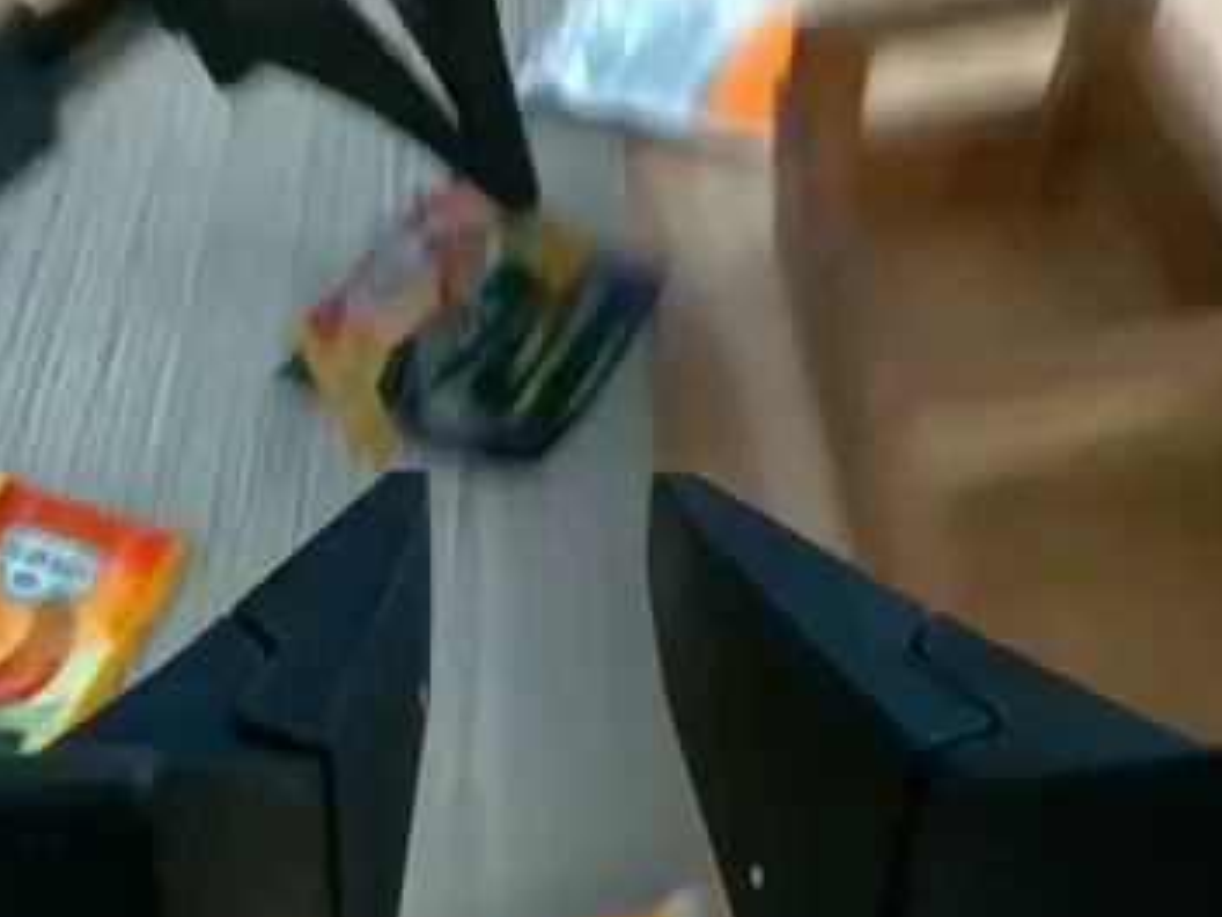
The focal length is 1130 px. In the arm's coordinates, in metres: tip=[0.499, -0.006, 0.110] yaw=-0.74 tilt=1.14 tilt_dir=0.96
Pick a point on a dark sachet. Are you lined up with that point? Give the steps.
Dark sachet: at (543, 376)
Where the gripper would land if lowered straight down: (699, 880)
Offset right in the image: about -0.019 m
Offset up in the image: about 0.106 m
Image right, in the arm's axes = (cos(yaw), sin(yaw)) = (cos(-0.74), sin(-0.74)) = (0.738, -0.674)
Image up, in the arm's axes = (-sin(yaw), cos(yaw)) = (0.674, 0.738)
Move = offset right * image right + offset up * image up = -0.019 * (0.738, -0.674) + 0.106 * (0.674, 0.738) = (0.057, 0.091) m
Target = tip + move = (0.499, -0.006) + (0.057, 0.091) = (0.556, 0.085) m
Length of the move = sqrt(0.057^2 + 0.091^2) = 0.107 m
Lined up (within 0.02 m)? 0.107 >= 0.02, so no
